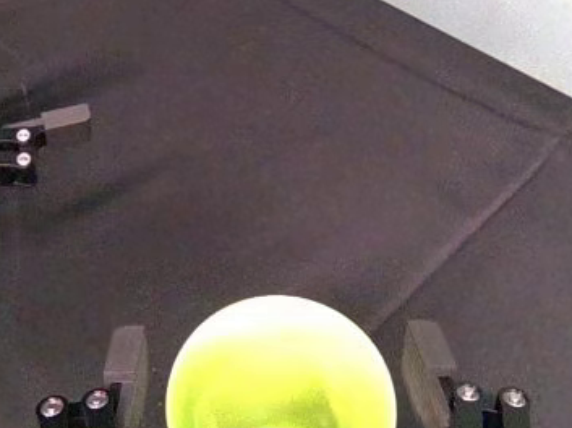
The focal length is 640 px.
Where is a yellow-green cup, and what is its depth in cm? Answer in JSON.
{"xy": [281, 388], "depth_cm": 21.0}
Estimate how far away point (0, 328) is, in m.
0.30
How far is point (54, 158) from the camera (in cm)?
37.8
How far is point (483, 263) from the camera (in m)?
0.32
